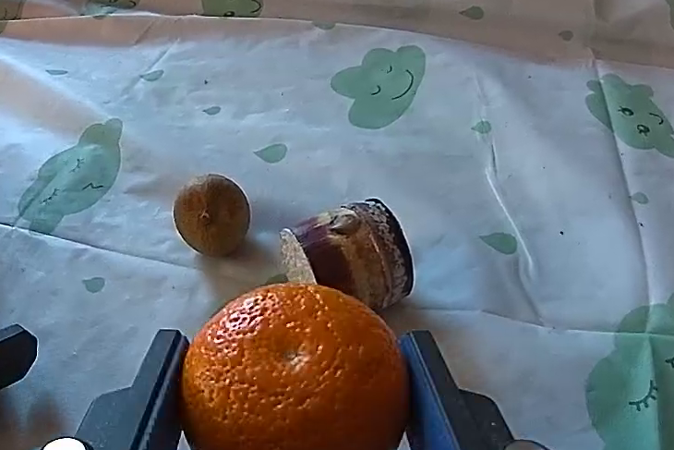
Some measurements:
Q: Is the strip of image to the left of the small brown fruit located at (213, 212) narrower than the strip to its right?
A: yes
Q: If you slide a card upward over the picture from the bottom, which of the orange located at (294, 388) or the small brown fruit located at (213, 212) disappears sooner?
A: the orange
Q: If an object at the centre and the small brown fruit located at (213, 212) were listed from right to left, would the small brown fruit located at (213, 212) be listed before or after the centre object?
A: after
